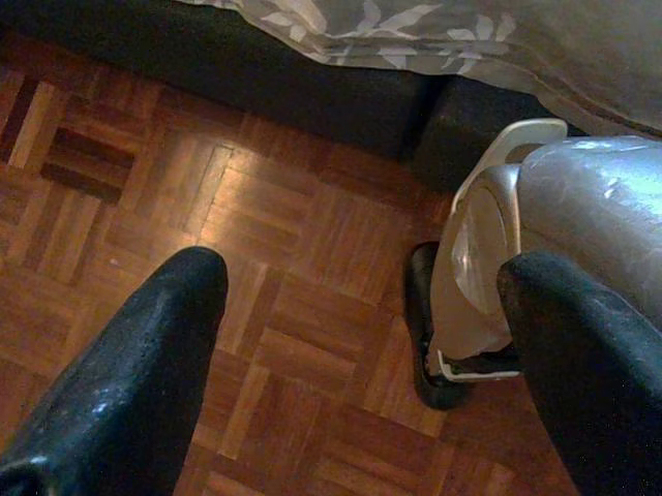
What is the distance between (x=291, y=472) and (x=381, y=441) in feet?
0.424

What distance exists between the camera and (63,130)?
606 millimetres

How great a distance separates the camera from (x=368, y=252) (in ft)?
1.860

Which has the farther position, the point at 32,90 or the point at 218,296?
the point at 32,90

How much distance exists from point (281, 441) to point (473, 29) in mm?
532

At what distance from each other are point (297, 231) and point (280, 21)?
1.040 feet

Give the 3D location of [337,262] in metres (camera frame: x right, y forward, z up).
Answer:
(0.003, 0.570, -0.028)

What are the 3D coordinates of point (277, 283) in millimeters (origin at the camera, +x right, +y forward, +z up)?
(-78, 575, -57)

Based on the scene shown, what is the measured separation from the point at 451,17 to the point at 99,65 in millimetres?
562

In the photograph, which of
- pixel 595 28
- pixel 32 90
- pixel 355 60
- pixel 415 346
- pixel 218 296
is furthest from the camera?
pixel 32 90

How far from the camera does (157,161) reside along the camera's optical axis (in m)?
0.594

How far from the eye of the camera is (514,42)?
241 millimetres

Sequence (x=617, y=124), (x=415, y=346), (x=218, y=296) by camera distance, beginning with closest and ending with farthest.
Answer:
(x=218, y=296)
(x=617, y=124)
(x=415, y=346)

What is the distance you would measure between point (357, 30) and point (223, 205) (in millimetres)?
371

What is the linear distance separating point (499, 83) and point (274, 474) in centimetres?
54.4

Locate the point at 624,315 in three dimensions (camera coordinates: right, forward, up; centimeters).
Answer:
(4.8, 6.9, -1.2)

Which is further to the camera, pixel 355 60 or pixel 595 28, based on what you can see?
pixel 355 60

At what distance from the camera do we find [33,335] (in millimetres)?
590

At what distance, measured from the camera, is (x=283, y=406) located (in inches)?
22.39

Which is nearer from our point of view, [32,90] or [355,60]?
[355,60]

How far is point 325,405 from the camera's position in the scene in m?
0.566

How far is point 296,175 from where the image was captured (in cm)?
57.8

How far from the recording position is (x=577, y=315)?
0.073m
